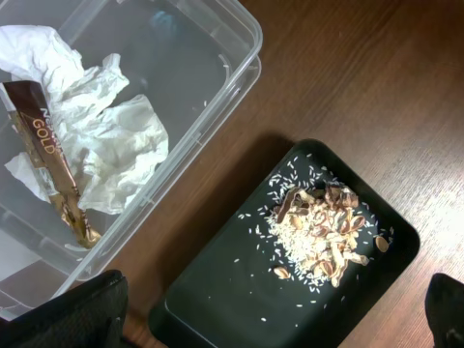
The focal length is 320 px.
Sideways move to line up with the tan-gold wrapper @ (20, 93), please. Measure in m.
0.227 meters left
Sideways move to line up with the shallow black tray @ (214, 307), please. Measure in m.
0.073 meters left
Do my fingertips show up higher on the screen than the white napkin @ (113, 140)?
Nope
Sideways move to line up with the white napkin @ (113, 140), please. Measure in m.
0.169 meters left
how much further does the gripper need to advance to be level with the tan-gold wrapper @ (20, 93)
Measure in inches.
8.2 inches
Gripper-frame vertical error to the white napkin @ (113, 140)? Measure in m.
0.033 meters down
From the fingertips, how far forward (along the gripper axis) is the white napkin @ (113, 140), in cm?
23.6 centimeters
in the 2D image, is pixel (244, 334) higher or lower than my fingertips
Lower
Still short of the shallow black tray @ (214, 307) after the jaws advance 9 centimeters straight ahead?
Yep
